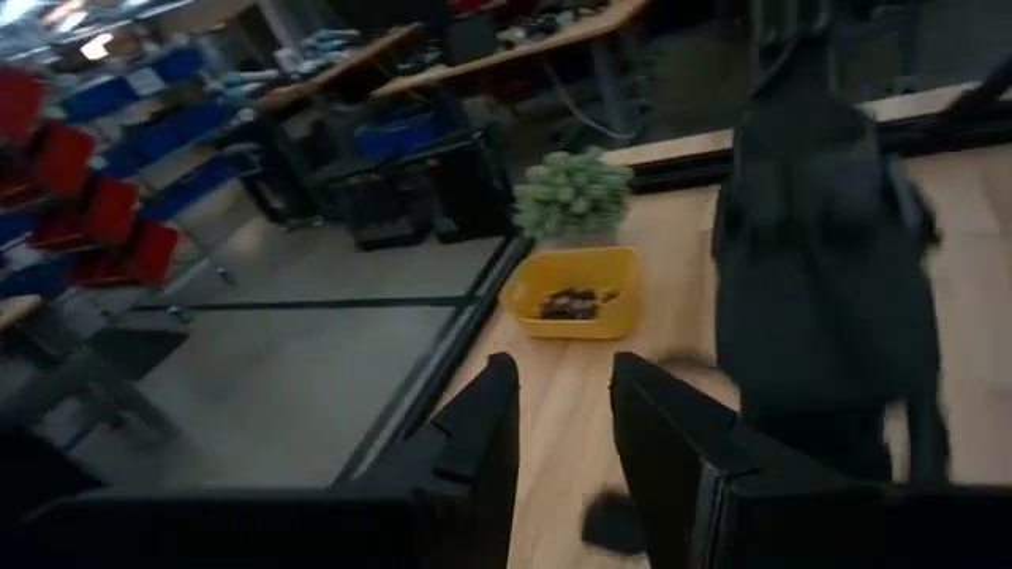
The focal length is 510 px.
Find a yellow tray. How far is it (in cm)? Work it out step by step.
Pixel: (603, 269)
Opposite edges: (500, 293), (641, 293)
Span in the image = 641 - 500 = 141 px
Real span: about 16.4 cm
Depth = focal length * real span / span in the image = 510 * 16.4 / 141 = 59.3 cm
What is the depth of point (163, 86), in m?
4.29
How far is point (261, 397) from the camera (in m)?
2.36
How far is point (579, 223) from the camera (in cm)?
62.8
